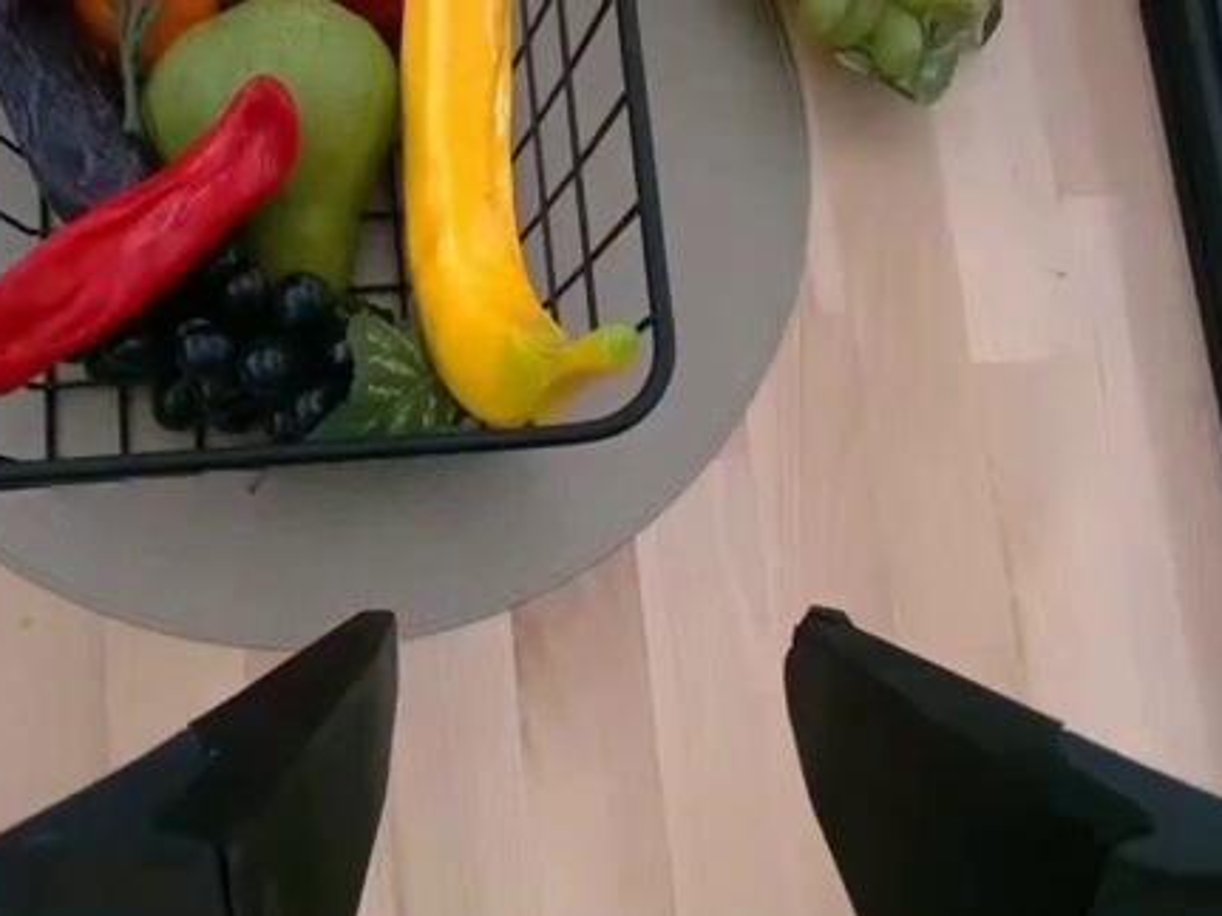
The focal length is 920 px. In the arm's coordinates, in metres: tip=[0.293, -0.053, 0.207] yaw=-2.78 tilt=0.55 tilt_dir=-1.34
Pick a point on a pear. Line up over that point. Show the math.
Pear: pixel (299, 41)
Where the gripper would land: (482, 677)
Offset right in the image ≈ -0.063 m
Offset up in the image ≈ 0.187 m
Image right, in the arm's axes = (cos(yaw), sin(yaw)) = (cos(-2.78), sin(-2.78)) = (-0.935, -0.354)
Image up, in the arm's axes = (-sin(yaw), cos(yaw)) = (0.354, -0.935)
Move = offset right × image right + offset up × image up = -0.063 × (-0.935, -0.354) + 0.187 × (0.354, -0.935) = (0.125, -0.153) m
Target = tip + move = (0.293, -0.053) + (0.125, -0.153) = (0.418, -0.206) m
Distance to move = √(0.125² + (-0.153)²) = 0.198 m
Already lined up (within 0.02 m)? 0.198 ≥ 0.02, so no
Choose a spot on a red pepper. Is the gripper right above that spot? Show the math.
Red pepper: pixel (111, 265)
Where the gripper would land: (482, 677)
Offset right in the image ≈ -0.110 m
Offset up in the image ≈ 0.111 m
Image right, in the arm's axes = (cos(yaw), sin(yaw)) = (cos(-2.78), sin(-2.78)) = (-0.935, -0.354)
Image up, in the arm's axes = (-sin(yaw), cos(yaw)) = (0.354, -0.935)
Move = offset right × image right + offset up × image up = -0.110 × (-0.935, -0.354) + 0.111 × (0.354, -0.935) = (0.142, -0.065) m
Target = tip + move = (0.293, -0.053) + (0.142, -0.065) = (0.435, -0.118) m
Distance to move = √(0.142² + (-0.065)²) = 0.156 m
Lined up (within 0.02 m)? 0.156 ≥ 0.02, so no
